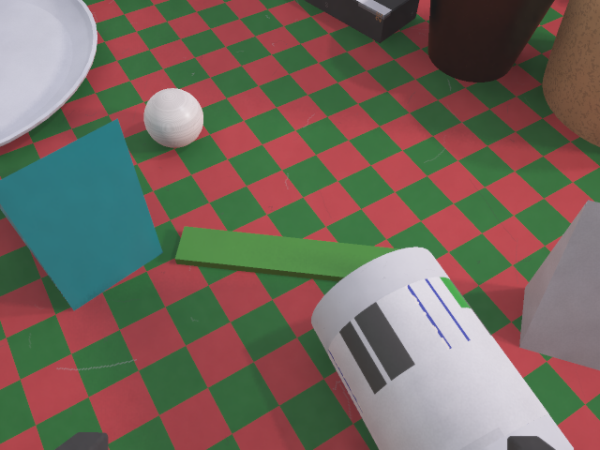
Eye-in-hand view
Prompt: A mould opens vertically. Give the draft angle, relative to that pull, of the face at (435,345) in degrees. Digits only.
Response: 87

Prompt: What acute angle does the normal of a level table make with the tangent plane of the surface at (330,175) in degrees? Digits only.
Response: 90

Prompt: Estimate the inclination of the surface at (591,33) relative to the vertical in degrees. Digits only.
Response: 3

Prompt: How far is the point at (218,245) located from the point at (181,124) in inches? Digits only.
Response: 2.8

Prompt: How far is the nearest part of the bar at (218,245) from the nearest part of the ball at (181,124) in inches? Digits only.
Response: 2.0

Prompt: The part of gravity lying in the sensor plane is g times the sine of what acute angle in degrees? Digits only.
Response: 35

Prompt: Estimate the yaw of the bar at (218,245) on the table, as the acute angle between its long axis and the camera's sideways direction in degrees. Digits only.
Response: 6

